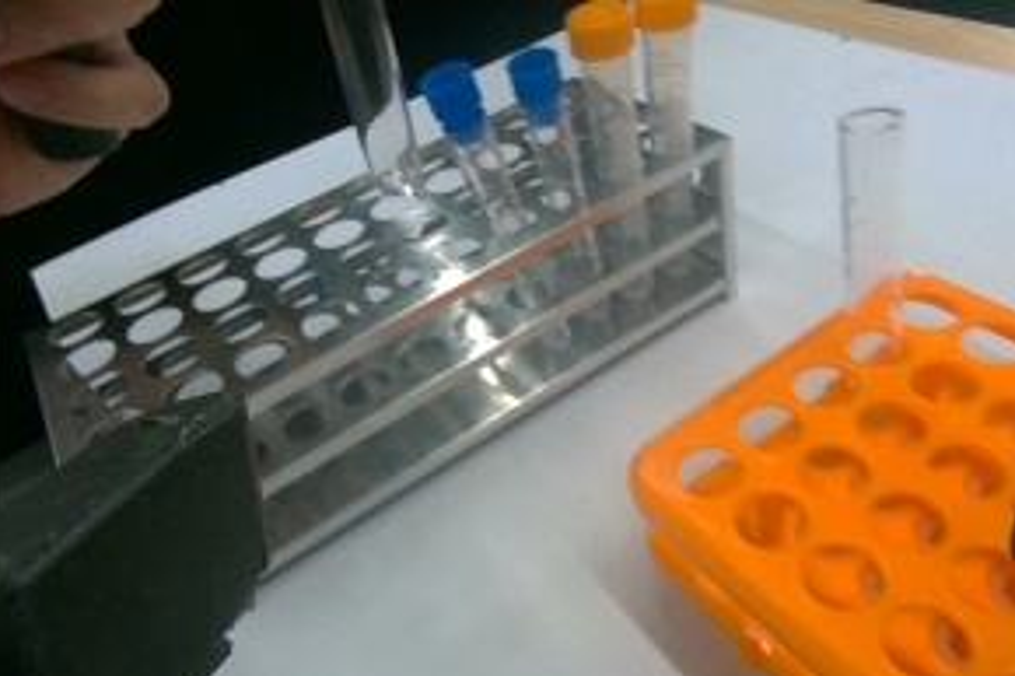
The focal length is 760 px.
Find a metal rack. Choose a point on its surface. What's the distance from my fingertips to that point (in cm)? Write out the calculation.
Where the fingertips would meet: at (643, 464), depth ≈ 11.2 cm
Metal rack: at (369, 313), depth ≈ 23.9 cm
Forward = object depth − fingertip depth = 23.9 − 11.2 = 12.7 cm
Right of the fingertips ≈ -7.6 cm
Down from the fingertips ≈ -4.0 cm
Straight-line distance = √(forward² + right² + down²) = √(12.7² + (-7.6)² + (-4.0)²) = 15.3 cm
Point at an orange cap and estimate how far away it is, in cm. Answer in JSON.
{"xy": [614, 43], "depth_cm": 23.3}
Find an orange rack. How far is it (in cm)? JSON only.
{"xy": [827, 488], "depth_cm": 19.6}
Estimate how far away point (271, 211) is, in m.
0.454
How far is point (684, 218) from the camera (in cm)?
29.6
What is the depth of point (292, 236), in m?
0.281
